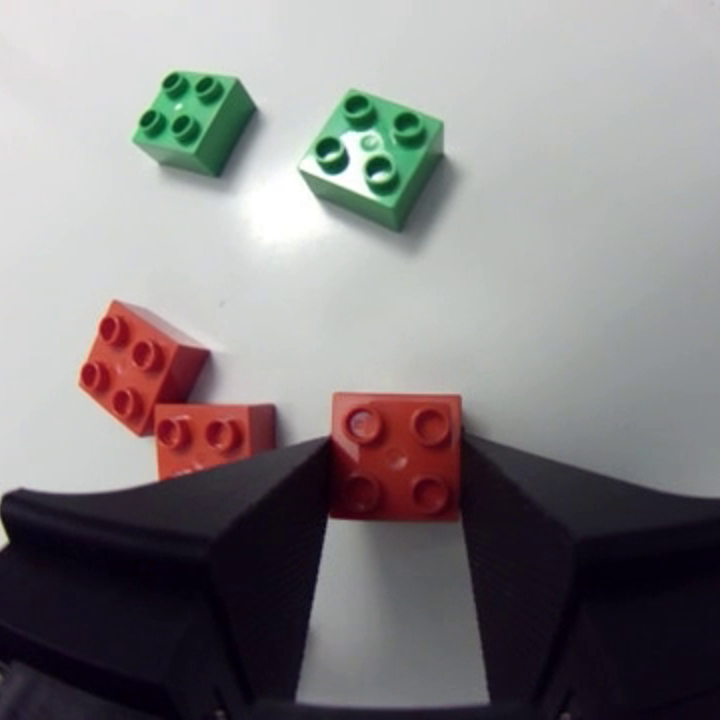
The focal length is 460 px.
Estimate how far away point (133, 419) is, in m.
0.12
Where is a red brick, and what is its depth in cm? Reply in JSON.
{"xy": [397, 455], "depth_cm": 10.5}
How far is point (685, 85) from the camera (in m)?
0.13
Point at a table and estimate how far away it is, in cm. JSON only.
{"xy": [675, 301], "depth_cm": 12.3}
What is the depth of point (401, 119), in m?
0.12
